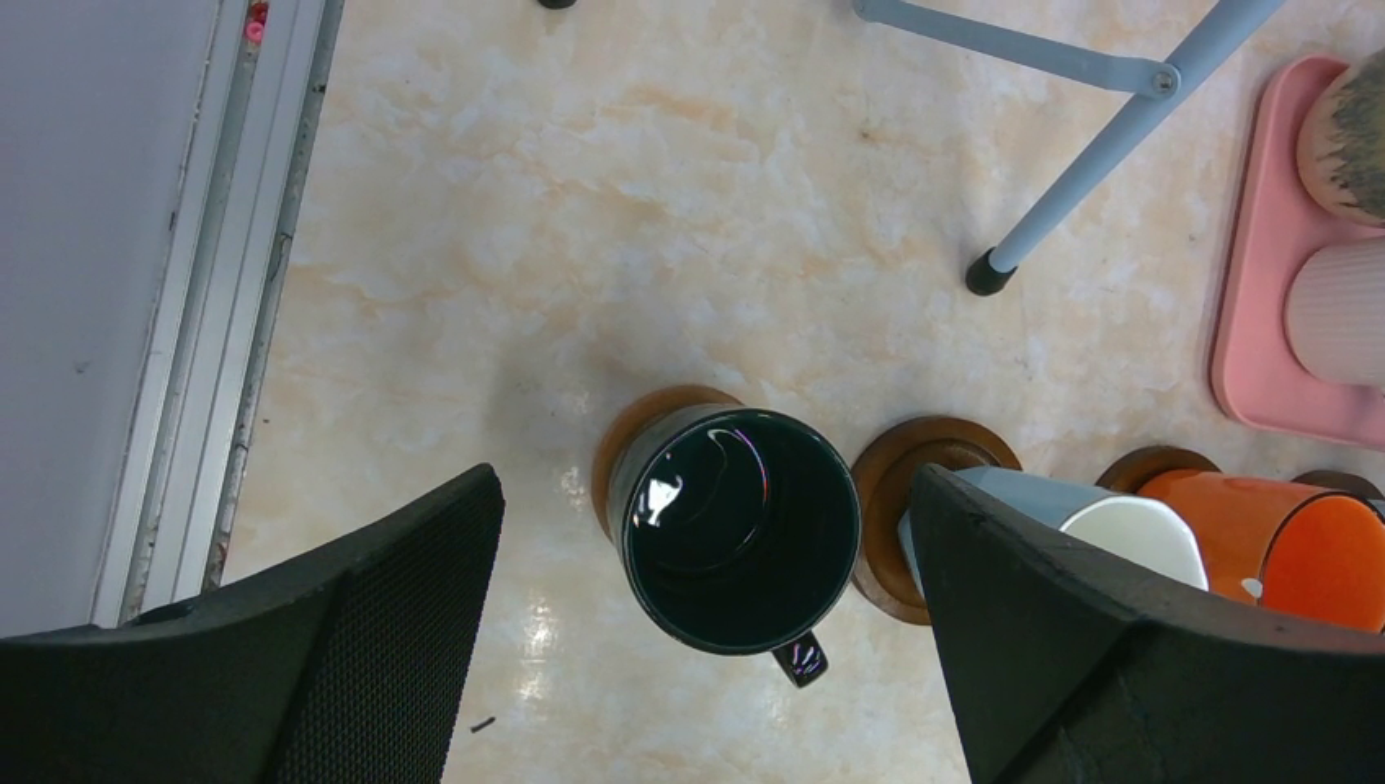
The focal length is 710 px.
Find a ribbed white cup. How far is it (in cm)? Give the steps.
Position in the image: (1335, 311)
Opposite edges: (1335, 245), (1335, 381)
Span in pixels = 381 - 245 = 136 px
Real span ≈ 8.0 cm
Depth = focal length × real span / span in pixels = 710 × 8.0 / 136 = 41.8 cm
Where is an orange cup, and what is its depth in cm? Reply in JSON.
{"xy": [1256, 539], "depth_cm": 31.7}
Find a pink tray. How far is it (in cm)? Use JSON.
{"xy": [1271, 396], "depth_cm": 42.6}
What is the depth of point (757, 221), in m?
0.339
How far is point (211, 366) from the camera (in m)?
0.311
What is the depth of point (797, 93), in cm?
34.0
